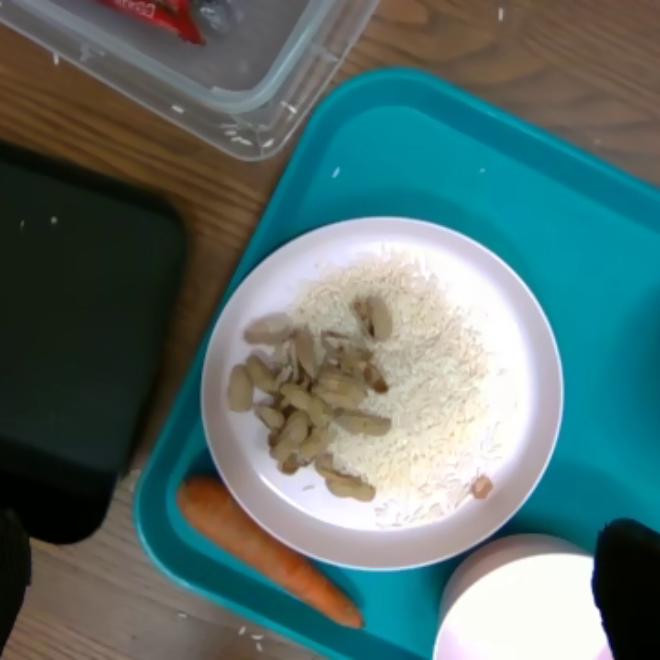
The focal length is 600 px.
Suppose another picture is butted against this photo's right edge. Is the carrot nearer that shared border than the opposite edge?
no
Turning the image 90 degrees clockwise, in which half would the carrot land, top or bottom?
top
